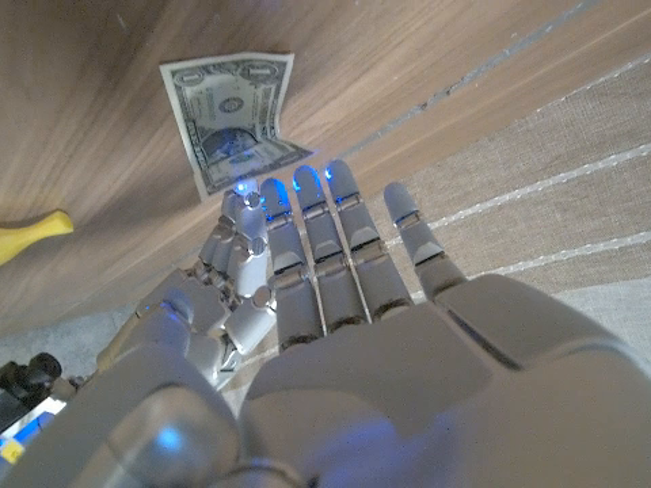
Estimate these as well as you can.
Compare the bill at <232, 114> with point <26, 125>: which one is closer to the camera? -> Point <26, 125>
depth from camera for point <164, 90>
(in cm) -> About 15.4 cm
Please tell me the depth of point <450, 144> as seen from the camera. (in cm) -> About 45.6 cm
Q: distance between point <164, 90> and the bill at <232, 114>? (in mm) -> About 44 mm
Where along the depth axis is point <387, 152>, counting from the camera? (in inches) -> About 14.8 in
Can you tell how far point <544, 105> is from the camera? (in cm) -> About 44.6 cm
